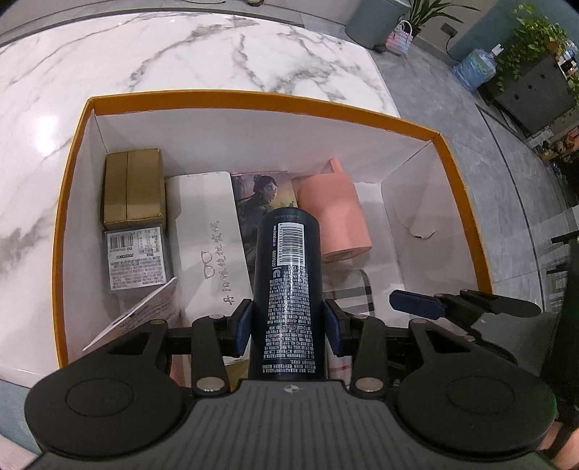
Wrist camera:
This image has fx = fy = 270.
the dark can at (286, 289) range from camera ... 0.135 meters
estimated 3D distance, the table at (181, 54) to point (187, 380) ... 0.386 meters
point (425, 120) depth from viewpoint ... 1.172 meters
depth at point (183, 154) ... 0.186 meters
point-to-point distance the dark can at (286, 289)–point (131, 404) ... 0.097 meters
